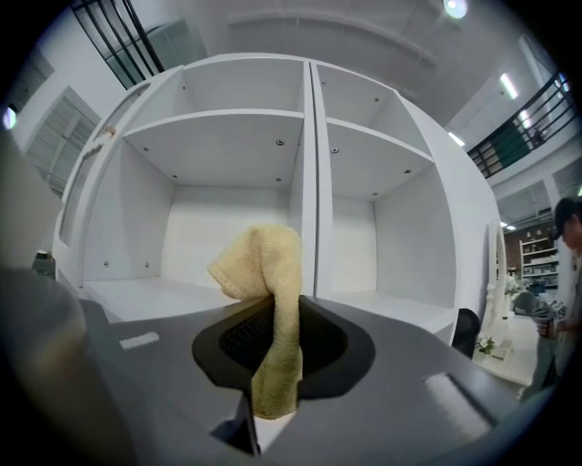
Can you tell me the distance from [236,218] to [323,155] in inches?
11.83

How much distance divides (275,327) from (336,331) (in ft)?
0.189

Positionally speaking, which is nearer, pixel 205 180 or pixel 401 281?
pixel 401 281

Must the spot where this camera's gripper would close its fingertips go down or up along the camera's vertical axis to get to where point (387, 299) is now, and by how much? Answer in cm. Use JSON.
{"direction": "down", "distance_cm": 11.5}

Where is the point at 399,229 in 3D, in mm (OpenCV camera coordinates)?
(289, -1, 310)

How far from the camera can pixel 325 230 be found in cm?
14.2

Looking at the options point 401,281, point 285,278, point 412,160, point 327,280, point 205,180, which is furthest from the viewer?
point 205,180

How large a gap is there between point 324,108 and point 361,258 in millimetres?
392

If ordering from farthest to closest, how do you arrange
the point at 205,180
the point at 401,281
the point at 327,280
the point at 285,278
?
1. the point at 205,180
2. the point at 401,281
3. the point at 327,280
4. the point at 285,278

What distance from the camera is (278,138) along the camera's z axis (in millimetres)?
218

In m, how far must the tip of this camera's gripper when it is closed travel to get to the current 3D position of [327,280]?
0.052

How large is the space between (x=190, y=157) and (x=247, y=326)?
1.176 ft

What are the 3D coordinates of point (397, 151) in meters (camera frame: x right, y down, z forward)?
(0.203, -0.149, 0.201)

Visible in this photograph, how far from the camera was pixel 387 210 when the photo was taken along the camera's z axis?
358 mm

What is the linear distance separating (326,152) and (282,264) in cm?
15.1

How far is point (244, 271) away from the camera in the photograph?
4.10 inches

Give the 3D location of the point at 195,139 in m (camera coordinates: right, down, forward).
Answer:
(-0.183, -0.175, 0.206)

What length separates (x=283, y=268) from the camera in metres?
0.103

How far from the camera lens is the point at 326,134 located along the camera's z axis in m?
0.171

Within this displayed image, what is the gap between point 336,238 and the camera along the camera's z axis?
39.4cm

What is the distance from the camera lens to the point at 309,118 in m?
0.174

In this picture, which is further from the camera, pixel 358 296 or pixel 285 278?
pixel 358 296

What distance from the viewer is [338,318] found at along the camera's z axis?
0.066 m

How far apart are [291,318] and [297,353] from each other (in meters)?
0.035

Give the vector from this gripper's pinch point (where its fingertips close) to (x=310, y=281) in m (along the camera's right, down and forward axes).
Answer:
(0.026, -0.002, 0.024)

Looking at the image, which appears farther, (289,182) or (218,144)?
(289,182)

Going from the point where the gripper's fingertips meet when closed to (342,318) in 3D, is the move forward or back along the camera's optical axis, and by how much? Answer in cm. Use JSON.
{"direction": "back", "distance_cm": 4.2}
